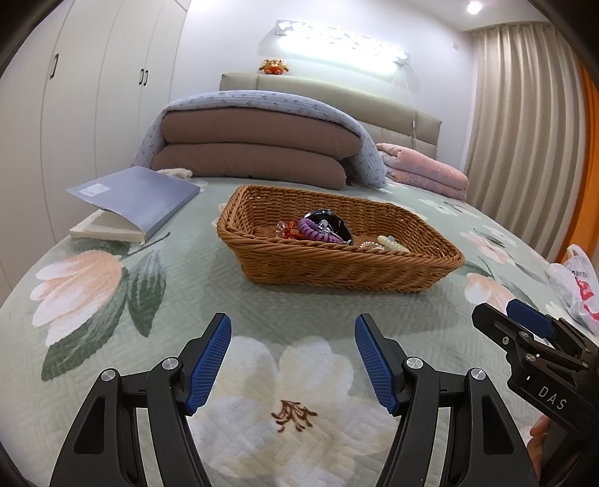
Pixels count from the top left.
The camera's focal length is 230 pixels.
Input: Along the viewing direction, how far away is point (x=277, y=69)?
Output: 1352 millimetres
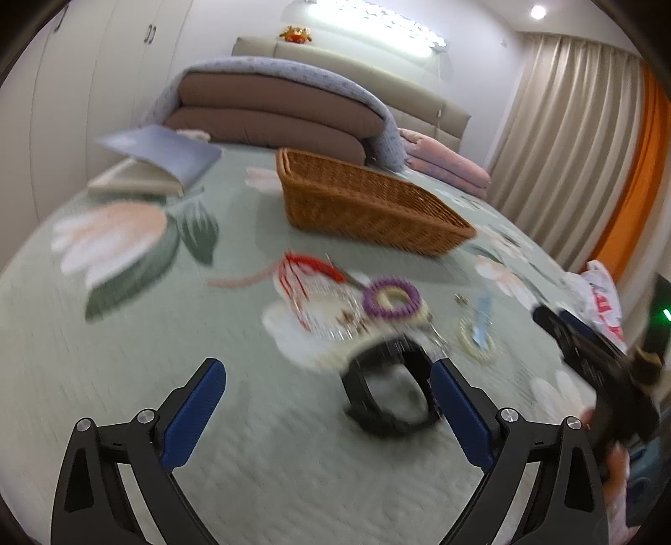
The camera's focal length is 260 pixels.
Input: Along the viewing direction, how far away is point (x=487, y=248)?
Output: 515 millimetres
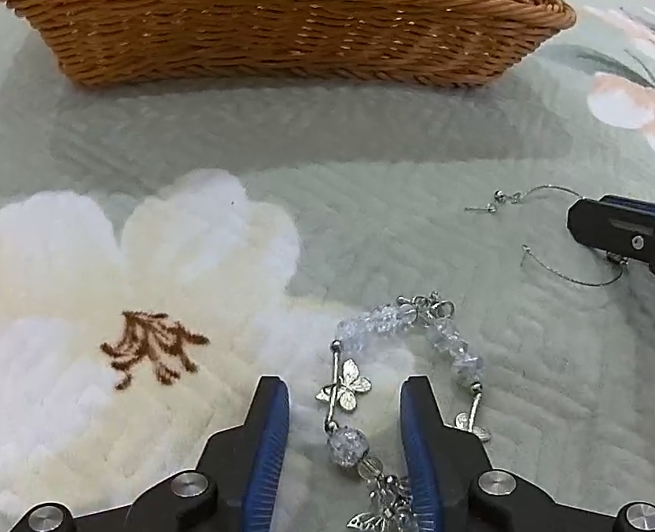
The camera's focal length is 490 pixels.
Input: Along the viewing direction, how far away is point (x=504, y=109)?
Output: 245 millimetres
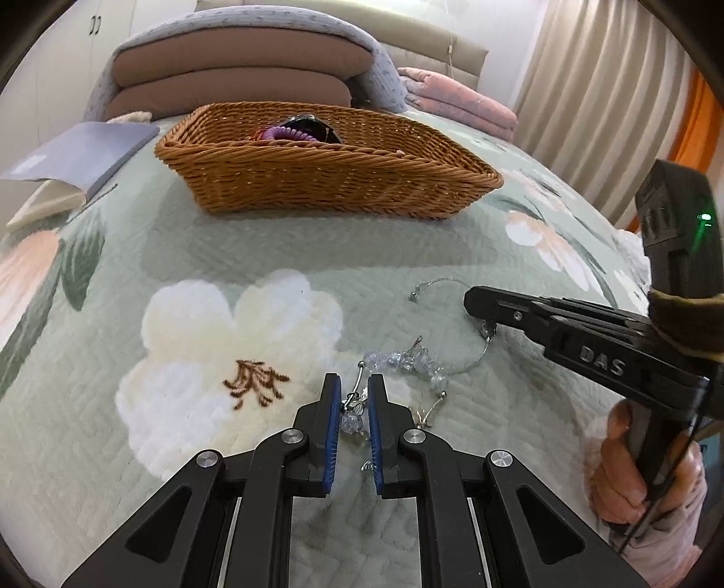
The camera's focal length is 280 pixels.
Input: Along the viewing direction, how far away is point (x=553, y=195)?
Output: 551 millimetres
